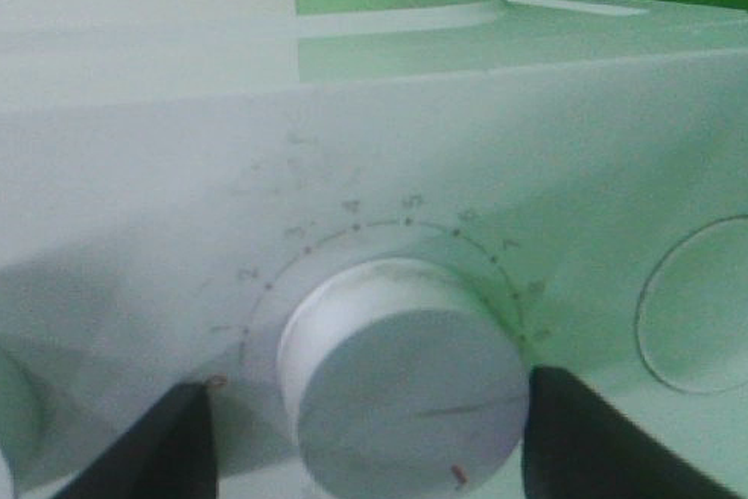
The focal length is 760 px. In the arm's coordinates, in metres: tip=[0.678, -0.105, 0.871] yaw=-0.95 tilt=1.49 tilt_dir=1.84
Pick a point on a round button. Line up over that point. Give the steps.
Round button: pixel (724, 300)
Spot straight below the gripper: (350, 432)
Error right in the image ≈ -0.004 m
Error up in the image ≈ 0.020 m
Image right, in the arm's axes = (cos(yaw), sin(yaw)) = (cos(-0.95), sin(-0.95)) = (0.582, -0.813)
Image up, in the arm's axes = (-sin(yaw), cos(yaw)) = (0.813, 0.582)
Move = error right * image right + error up * image up = -0.004 * (0.582, -0.813) + 0.020 * (0.813, 0.582) = (0.014, 0.015) m
New position = tip + move = (0.678, -0.105) + (0.014, 0.015) = (0.692, -0.090) m
Distance to move = sqrt(0.014^2 + 0.015^2) = 0.021 m
Lined up before the move (within 0.02 m)? 0.021 >= 0.02, so no
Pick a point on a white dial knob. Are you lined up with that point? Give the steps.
White dial knob: pixel (402, 385)
Spot straight below the gripper: (350, 432)
Error right in the image ≈ 0.012 m
Error up in the image ≈ 0.010 m
Image right, in the arm's axes = (cos(yaw), sin(yaw)) = (cos(-0.95), sin(-0.95)) = (0.582, -0.813)
Image up, in the arm's axes = (-sin(yaw), cos(yaw)) = (0.813, 0.582)
Move = error right * image right + error up * image up = 0.012 * (0.582, -0.813) + 0.010 * (0.813, 0.582) = (0.015, -0.004) m
New position = tip + move = (0.678, -0.105) + (0.015, -0.004) = (0.693, -0.109) m
Distance to move = sqrt(0.015^2 + (-0.004)^2) = 0.016 m
Lined up (within 0.02 m)? 0.016 < 0.02, so yes
